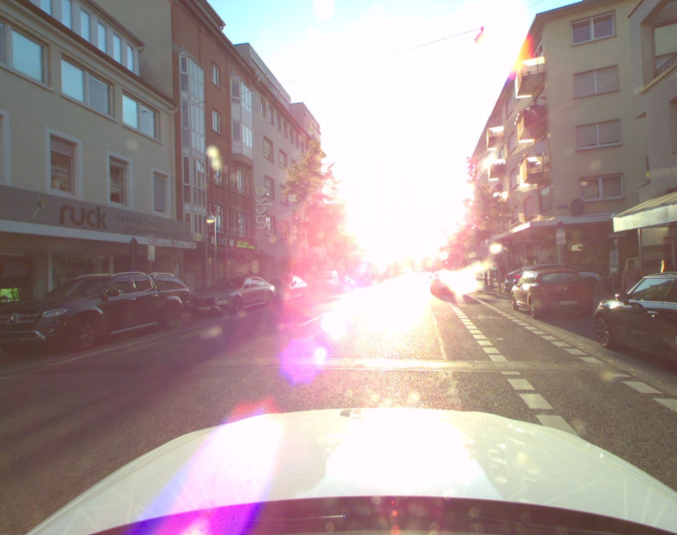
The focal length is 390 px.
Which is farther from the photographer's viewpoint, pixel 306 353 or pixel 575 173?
pixel 575 173

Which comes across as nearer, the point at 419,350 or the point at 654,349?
the point at 654,349

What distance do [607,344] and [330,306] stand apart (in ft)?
43.9

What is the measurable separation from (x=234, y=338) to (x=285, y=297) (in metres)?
10.9

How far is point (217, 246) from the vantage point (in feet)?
75.7

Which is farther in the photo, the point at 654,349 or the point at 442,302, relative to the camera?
the point at 442,302

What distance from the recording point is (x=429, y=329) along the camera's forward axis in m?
10.3

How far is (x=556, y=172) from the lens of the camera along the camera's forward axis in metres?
22.1

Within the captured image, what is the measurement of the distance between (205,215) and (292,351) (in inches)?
607

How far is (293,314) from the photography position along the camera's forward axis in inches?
627

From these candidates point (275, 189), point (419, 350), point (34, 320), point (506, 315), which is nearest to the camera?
point (419, 350)

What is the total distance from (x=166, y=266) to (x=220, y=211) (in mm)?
6259

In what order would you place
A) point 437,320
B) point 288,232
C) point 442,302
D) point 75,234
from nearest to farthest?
point 437,320 → point 75,234 → point 442,302 → point 288,232

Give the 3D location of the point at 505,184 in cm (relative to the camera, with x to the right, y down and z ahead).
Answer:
(1589, -779, 3550)

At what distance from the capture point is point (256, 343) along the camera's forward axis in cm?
925

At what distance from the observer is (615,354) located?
6.75m

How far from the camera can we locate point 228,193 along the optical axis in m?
24.6

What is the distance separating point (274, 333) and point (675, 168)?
43.7 ft

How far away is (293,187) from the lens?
2735 cm

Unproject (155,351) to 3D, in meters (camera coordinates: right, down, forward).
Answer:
(-4.18, 1.92, 9.34)

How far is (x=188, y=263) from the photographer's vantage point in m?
20.7

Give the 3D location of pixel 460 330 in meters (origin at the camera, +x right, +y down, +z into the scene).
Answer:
(3.24, 1.64, 10.01)

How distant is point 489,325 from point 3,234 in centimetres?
1313
